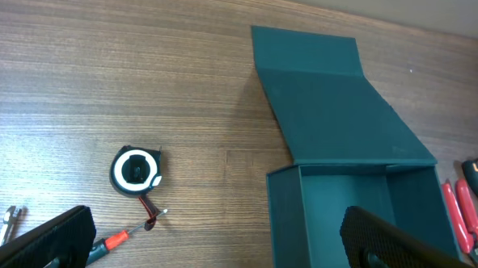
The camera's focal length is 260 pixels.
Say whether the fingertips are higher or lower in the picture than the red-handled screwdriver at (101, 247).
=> Higher
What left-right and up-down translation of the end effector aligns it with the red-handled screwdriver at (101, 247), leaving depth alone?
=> Left: 12.3 cm; down: 16.3 cm
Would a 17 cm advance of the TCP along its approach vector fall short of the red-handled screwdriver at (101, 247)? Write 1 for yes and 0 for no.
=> 0
